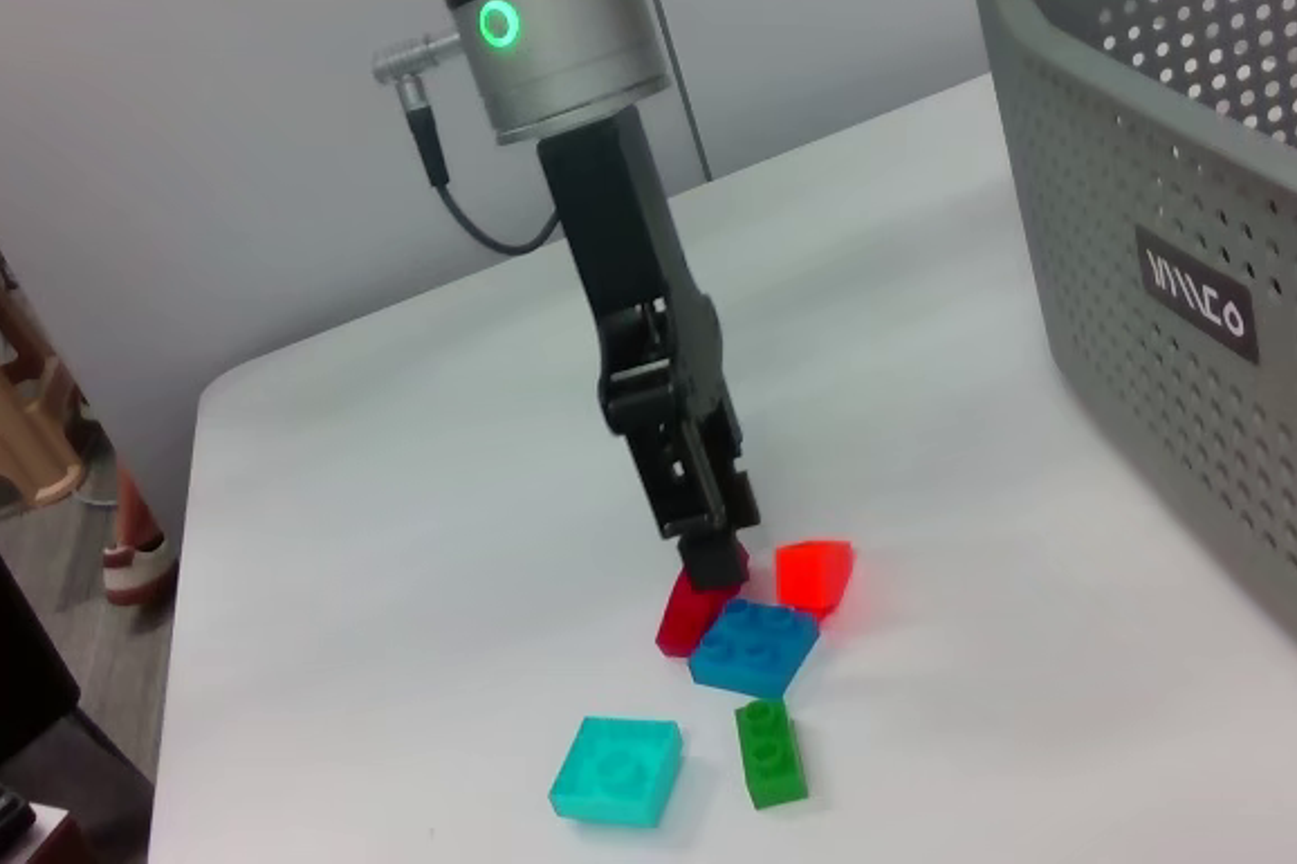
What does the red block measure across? About 2.5 cm
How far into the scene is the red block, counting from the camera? About 45.0 cm
